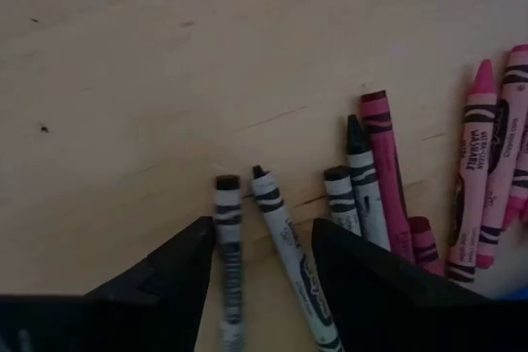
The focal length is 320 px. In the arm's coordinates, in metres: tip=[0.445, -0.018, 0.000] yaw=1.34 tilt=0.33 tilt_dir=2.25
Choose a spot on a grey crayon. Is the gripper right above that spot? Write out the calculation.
Grey crayon: pixel (266, 192)
Spot straight below the gripper: (261, 232)
Gap right in the image ≈ 0.001 m
Gap up in the image ≈ 0.015 m
Image right, in the arm's axes = (cos(yaw), sin(yaw)) = (cos(1.34), sin(1.34)) = (0.229, 0.973)
Image up, in the arm's axes = (-sin(yaw), cos(yaw)) = (-0.973, 0.229)
Move = gap right × image right + gap up × image up = 0.001 × (0.229, 0.973) + 0.015 × (-0.973, 0.229) = (-0.014, 0.004) m
New position = tip + move = (0.445, -0.018) + (-0.014, 0.004) = (0.431, -0.014) m
Length of the move = √((-0.014)² + 0.004²) = 0.015 m
Lined up (within 0.02 m)? 0.015 < 0.02, so yes
